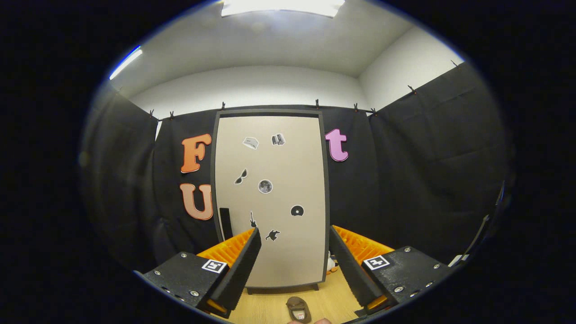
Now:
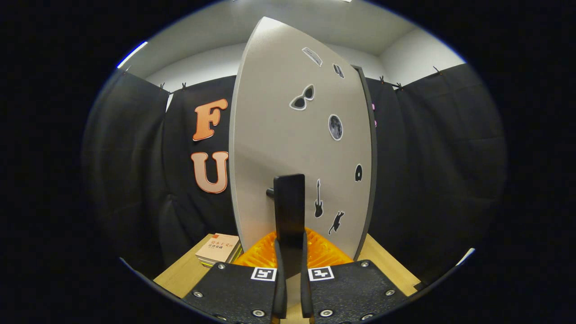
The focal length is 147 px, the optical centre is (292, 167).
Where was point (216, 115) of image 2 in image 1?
[201, 150]
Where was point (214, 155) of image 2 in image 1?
[200, 187]
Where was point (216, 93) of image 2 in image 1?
[201, 126]
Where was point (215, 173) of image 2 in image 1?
[202, 202]
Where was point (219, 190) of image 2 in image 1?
[206, 217]
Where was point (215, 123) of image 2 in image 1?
[200, 158]
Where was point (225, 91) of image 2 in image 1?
[209, 126]
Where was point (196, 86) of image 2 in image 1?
[183, 117]
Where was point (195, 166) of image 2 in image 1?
[183, 195]
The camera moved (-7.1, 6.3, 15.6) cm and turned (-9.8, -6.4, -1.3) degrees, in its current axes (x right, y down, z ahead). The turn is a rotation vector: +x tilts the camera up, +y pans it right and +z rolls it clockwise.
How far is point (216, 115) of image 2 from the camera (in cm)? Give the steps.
In image 1: (201, 150)
Lens distortion: too large to triangulate
Estimated depth ≈ 74.0 cm
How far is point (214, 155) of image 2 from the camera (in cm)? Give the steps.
In image 1: (200, 187)
Lens distortion: too large to triangulate
Estimated depth ≈ 74.8 cm
